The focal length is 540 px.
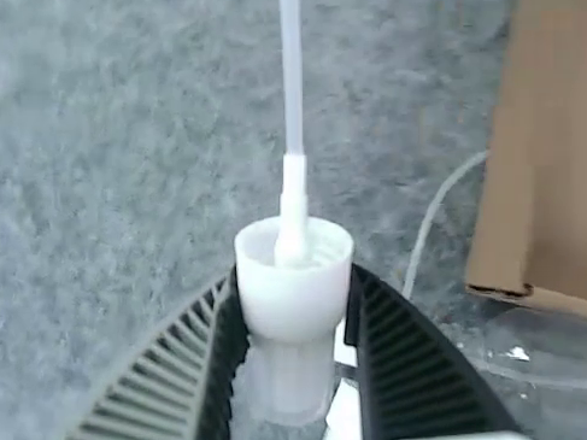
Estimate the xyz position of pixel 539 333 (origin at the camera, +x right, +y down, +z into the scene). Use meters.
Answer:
(0.105, 0.048, 0.227)

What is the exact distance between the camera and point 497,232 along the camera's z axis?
0.21 meters

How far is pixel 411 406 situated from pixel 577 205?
0.21 meters

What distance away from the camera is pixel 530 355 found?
22.6cm

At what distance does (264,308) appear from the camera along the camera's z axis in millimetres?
120

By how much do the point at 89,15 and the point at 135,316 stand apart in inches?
6.03

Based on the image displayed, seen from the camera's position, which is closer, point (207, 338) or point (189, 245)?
point (207, 338)

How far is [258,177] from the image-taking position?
258 millimetres

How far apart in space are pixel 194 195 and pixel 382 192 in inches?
3.51

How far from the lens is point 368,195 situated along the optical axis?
26.0cm

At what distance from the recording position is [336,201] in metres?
0.26

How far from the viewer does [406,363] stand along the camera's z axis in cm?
10.0

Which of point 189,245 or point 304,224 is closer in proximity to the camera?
point 304,224

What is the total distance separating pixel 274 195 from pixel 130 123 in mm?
78

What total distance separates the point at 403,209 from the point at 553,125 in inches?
3.39

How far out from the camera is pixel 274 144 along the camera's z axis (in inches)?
10.34

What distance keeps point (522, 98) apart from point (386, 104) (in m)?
0.07

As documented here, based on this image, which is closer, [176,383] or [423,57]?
[176,383]

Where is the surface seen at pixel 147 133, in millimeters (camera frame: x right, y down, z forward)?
(-70, -41, 265)

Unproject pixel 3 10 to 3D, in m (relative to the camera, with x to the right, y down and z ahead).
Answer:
(-0.146, -0.106, 0.286)

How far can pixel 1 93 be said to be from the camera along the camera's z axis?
280 millimetres
